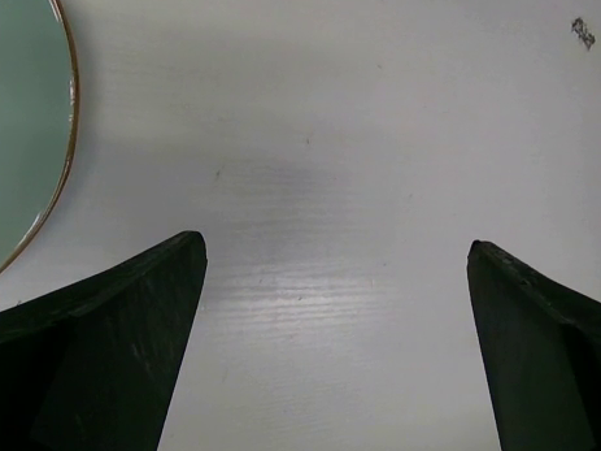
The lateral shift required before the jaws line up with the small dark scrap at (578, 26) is 16.2 centimeters to the right.
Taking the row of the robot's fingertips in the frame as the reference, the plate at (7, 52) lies above it.
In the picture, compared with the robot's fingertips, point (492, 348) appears lower.
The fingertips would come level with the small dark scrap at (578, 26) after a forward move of 23.7 centimeters.
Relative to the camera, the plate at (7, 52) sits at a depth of 18.6 centimeters.
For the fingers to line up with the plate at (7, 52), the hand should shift 12.3 centimeters to the left.
